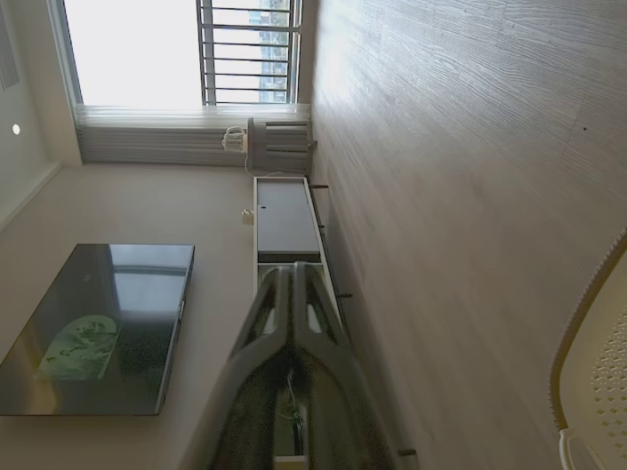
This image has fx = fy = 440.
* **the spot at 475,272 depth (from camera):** 101 cm
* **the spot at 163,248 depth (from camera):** 241 cm
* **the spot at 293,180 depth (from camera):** 259 cm
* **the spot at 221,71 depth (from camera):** 356 cm
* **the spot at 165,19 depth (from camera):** 338 cm
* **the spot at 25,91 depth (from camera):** 334 cm
